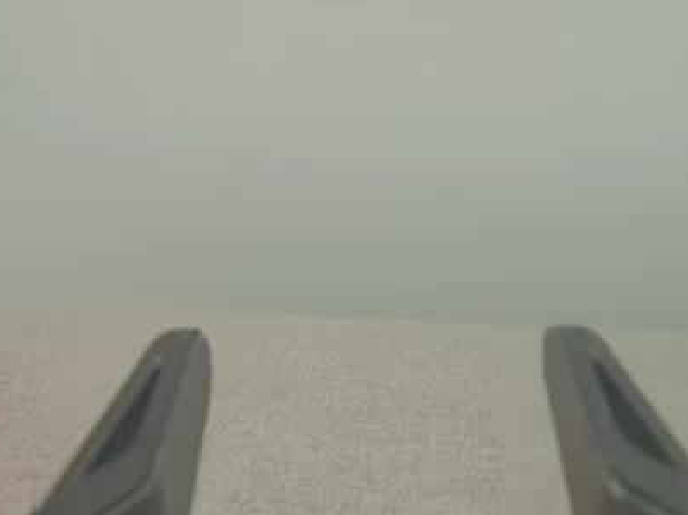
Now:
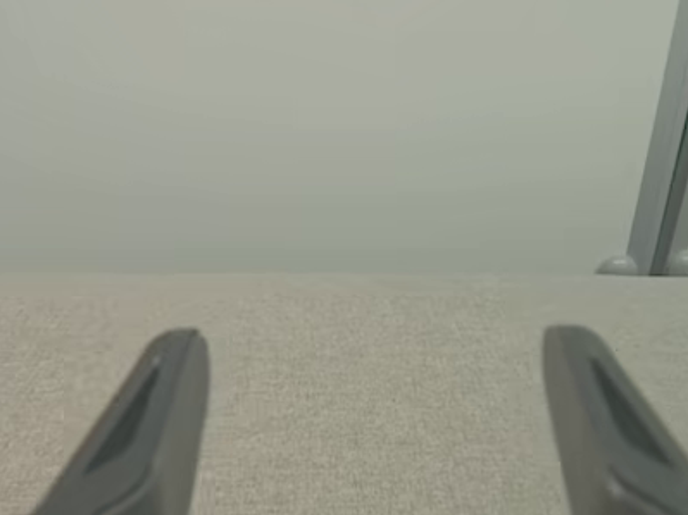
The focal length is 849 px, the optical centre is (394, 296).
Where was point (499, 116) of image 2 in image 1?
[659, 166]
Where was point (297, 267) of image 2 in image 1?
[442, 312]
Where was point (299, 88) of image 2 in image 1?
[455, 134]
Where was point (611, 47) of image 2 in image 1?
out of view
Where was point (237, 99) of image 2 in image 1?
[394, 144]
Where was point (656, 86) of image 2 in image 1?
out of view
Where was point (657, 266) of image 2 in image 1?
out of view
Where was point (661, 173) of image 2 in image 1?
out of view
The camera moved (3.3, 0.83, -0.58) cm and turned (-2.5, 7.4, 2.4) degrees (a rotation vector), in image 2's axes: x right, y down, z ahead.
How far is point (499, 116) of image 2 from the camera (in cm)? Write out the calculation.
In image 1: (659, 166)
Lens distortion: small
Without the rotation = (659, 166) rotated by (2.5, -7.4, -2.4) degrees = (538, 124)
Shift in x = 538 - 499 = 39 px
Pixels from centre = 538 - 394 = 144 px
Depth = (focal length * move right - pixels from centre * move ahead) / shift = (849 * 3.3 - 144 * (-0.58)) / 39 = (2801.7 - (-83.52)) / 39 = 2885.22 / 39 = 74.0 cm
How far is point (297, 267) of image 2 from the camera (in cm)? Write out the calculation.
In image 1: (442, 312)
Lens distortion: small
Without the rotation = (442, 312) rotated by (2.5, -7.4, -2.4) degrees = (332, 275)
Shift in x = 332 - 297 = 35 px
Pixels from centre = 332 - 394 = -62 px
Depth = (focal length * move right - pixels from centre * move ahead) / shift = (849 * 3.3 - (-62) * (-0.58)) / 35 = (2801.7 - 35.96) / 35 = 2765.74 / 35 = 79.0 cm
